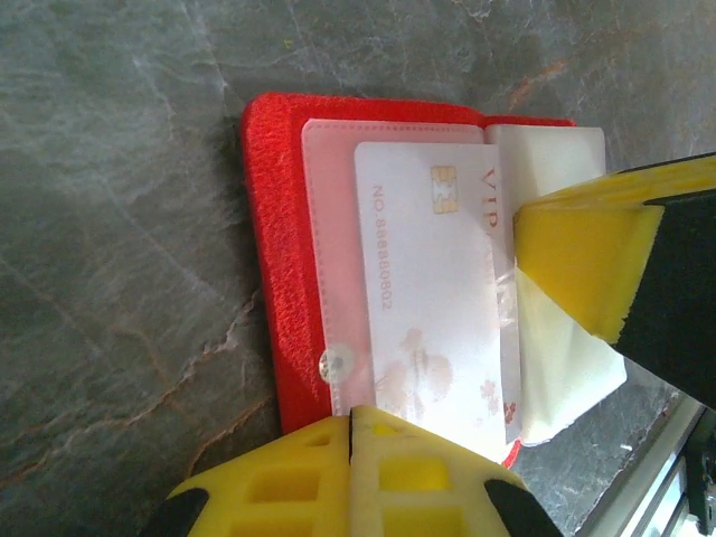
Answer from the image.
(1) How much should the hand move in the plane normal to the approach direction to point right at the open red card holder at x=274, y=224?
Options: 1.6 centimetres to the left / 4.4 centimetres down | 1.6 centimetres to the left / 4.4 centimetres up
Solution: 1.6 centimetres to the left / 4.4 centimetres up
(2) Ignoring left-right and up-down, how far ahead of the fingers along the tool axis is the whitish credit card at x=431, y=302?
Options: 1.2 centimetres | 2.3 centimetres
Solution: 2.3 centimetres
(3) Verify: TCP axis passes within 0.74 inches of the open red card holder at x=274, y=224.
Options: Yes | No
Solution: No
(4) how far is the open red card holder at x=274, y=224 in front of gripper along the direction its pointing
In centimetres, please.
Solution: 0.7 centimetres
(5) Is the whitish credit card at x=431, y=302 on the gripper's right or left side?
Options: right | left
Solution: right
